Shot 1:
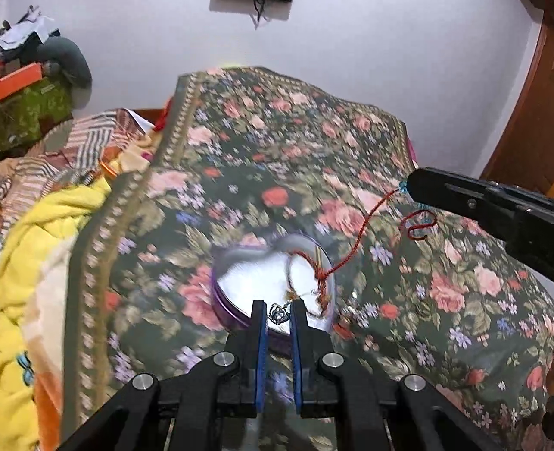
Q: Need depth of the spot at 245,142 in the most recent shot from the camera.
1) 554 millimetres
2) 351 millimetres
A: 1
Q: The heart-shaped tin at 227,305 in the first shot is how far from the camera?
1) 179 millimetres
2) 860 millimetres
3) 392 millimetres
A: 1
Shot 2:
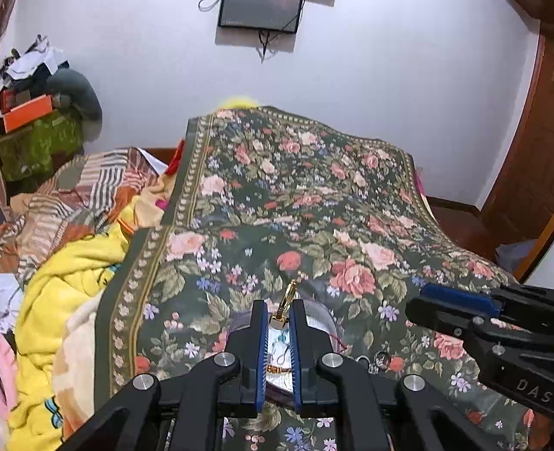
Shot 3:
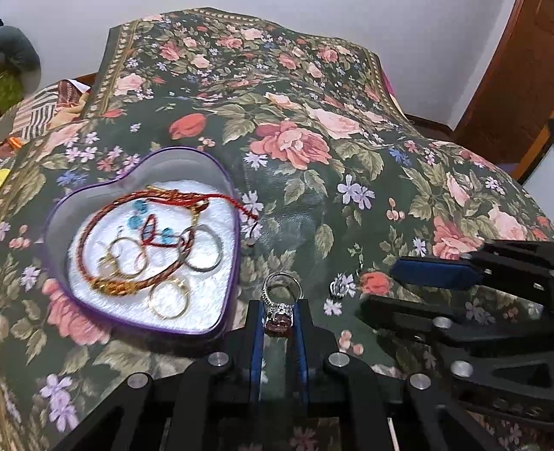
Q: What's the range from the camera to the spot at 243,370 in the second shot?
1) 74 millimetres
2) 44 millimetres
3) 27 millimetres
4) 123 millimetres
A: 1
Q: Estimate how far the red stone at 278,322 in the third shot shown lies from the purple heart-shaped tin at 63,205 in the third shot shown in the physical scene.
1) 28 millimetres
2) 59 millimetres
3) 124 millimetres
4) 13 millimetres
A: 3
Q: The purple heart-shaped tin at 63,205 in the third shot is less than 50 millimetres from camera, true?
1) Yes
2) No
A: 2
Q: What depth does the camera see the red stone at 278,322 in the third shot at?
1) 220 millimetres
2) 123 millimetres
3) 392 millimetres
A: 2
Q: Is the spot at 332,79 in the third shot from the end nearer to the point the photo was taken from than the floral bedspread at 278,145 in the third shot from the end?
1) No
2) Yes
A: 1
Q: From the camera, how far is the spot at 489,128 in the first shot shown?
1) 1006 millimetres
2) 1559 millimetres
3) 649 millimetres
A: 2
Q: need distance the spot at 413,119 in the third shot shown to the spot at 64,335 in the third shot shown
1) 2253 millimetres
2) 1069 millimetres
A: 1
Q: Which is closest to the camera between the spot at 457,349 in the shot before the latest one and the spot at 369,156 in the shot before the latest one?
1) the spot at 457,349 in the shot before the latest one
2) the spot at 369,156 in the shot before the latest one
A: 1
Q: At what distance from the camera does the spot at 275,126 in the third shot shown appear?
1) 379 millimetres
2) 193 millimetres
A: 2
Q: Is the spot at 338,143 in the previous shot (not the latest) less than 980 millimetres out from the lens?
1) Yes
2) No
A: 1
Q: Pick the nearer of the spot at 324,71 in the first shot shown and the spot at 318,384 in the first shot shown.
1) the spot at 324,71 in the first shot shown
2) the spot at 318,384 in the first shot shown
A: 2
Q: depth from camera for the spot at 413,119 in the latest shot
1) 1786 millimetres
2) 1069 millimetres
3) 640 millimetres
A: 1
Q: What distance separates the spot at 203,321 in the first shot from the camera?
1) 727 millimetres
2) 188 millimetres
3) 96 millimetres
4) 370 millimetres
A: 2
